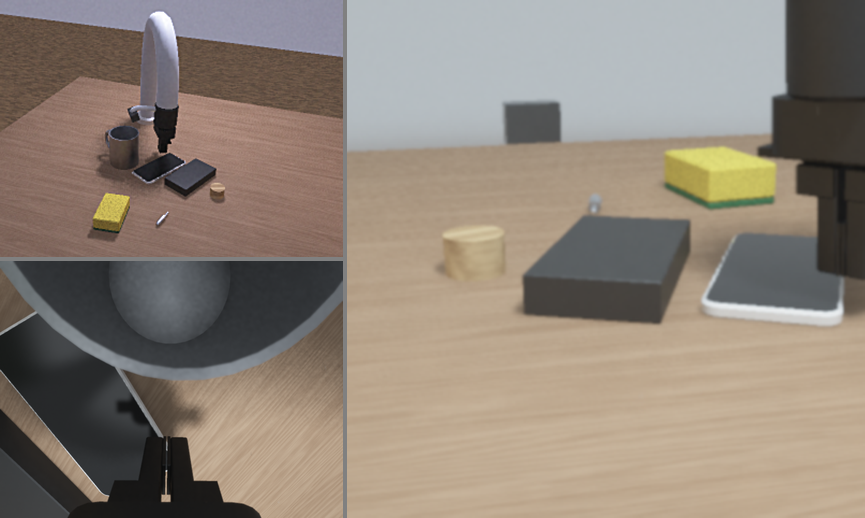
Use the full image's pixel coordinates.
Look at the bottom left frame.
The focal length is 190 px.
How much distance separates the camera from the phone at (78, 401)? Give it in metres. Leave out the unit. 0.141
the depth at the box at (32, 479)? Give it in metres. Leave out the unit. 0.141
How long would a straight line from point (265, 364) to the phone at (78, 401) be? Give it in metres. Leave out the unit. 0.145
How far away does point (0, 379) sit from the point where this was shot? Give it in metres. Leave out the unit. 0.142
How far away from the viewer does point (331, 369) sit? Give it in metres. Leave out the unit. 0.152
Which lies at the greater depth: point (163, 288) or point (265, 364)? point (265, 364)
